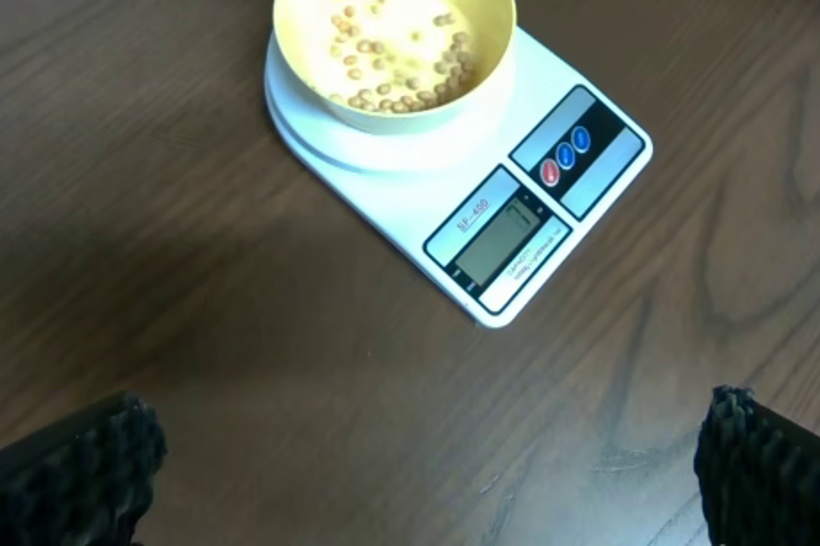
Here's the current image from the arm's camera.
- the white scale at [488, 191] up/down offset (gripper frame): 5 cm down.
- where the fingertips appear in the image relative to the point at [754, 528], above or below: Above.
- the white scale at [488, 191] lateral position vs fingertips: 3 cm to the right.
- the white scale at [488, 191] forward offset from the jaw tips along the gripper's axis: 23 cm.
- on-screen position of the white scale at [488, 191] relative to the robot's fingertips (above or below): Above.
